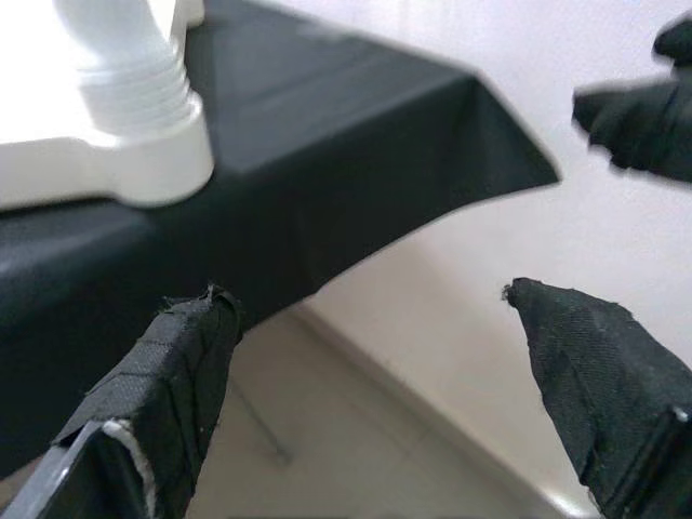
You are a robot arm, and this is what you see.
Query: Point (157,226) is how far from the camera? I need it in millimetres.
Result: About 247 mm
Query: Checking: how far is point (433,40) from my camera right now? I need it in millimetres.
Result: About 487 mm
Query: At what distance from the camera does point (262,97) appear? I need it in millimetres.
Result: About 349 mm
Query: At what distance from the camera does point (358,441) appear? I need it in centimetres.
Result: About 85.2 cm
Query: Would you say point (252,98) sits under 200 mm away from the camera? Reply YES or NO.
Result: NO
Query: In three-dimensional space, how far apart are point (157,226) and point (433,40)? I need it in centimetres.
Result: About 38.7 cm
